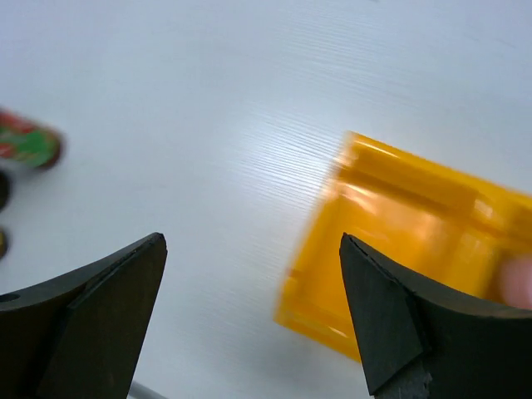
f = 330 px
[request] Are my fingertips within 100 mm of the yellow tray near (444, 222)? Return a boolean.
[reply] false
